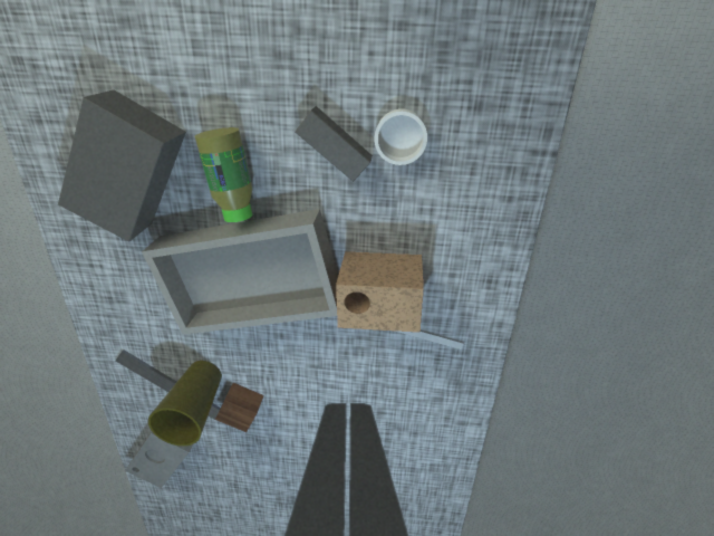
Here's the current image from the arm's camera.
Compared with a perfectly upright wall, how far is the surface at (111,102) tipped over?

around 0°

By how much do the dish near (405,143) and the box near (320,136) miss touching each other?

around 9 millimeters

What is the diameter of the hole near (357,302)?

around 27 millimeters

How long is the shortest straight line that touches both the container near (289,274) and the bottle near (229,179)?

around 13 millimeters

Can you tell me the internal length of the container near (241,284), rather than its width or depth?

around 180 millimeters

